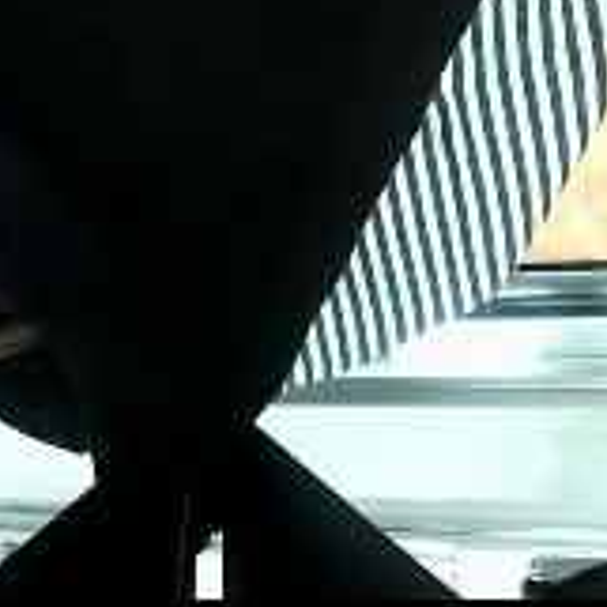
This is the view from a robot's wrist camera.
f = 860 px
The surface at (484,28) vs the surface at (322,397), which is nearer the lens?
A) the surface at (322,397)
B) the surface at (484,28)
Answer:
B
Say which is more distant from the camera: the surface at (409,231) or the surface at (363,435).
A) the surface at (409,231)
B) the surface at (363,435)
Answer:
B
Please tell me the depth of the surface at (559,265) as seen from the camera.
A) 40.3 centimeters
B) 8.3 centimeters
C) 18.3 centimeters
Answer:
A
